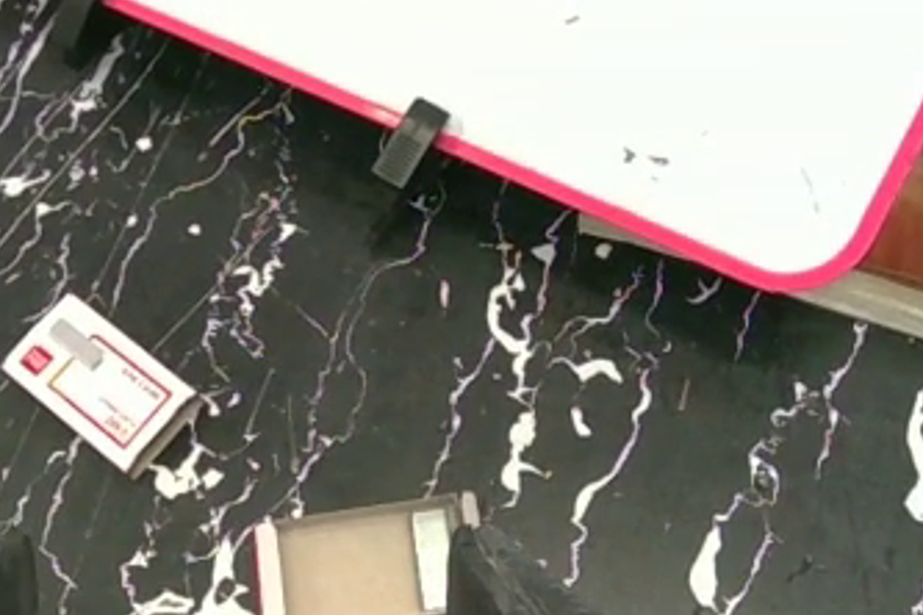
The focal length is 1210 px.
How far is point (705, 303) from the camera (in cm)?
42.0
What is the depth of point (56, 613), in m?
0.421
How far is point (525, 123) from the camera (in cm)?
39.2
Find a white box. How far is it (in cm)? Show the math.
Pixel: (92, 378)
Opposite edges: (69, 423), (137, 343)
Span in the image = sqrt((137 - 69)^2 + (423 - 343)^2) = 105 px
True span ≈ 3.8 cm
Depth = focal length * true span / span in the image = 1210 * 3.8 / 105 = 43.8 cm
